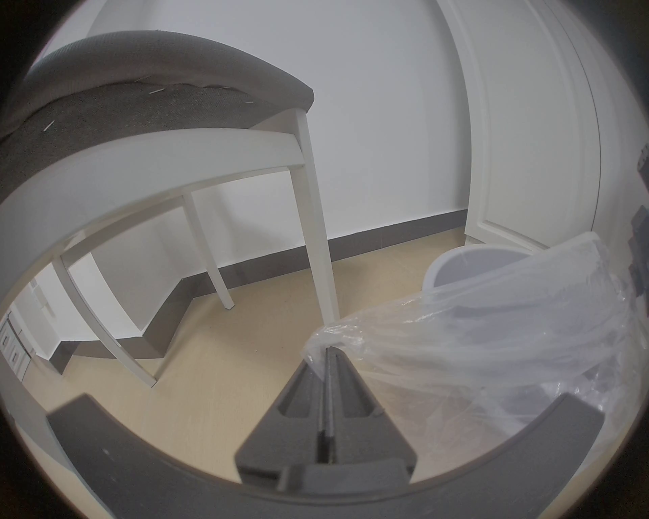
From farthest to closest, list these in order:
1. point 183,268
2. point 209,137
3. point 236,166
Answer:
point 183,268 → point 236,166 → point 209,137

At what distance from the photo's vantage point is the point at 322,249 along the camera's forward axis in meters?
0.256

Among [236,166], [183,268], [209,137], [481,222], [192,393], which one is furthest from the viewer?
[183,268]

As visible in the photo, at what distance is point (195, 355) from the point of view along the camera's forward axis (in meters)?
0.359

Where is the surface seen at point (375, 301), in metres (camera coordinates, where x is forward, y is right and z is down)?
(0.459, 0.141, 0.114)

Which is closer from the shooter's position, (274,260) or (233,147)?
(233,147)

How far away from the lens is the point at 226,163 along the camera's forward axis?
102mm

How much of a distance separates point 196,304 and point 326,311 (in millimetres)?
547

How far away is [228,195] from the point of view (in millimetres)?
489

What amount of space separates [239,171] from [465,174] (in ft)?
3.293

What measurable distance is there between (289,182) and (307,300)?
373 mm

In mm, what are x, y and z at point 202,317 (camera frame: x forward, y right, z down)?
(491, -402, 191)

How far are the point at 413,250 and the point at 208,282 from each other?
2.661ft

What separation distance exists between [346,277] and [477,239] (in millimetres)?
484

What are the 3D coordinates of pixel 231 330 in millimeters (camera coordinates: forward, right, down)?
(434, -260, 199)

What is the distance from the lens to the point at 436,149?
58.1 centimetres

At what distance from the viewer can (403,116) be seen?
0.498m

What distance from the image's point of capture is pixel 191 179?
0.273 feet

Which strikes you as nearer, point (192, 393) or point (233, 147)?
point (233, 147)

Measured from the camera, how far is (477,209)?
0.449 m

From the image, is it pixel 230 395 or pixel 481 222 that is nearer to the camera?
pixel 230 395

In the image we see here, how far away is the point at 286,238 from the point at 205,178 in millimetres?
510

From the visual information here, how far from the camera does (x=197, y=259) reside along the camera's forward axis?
1.786 ft
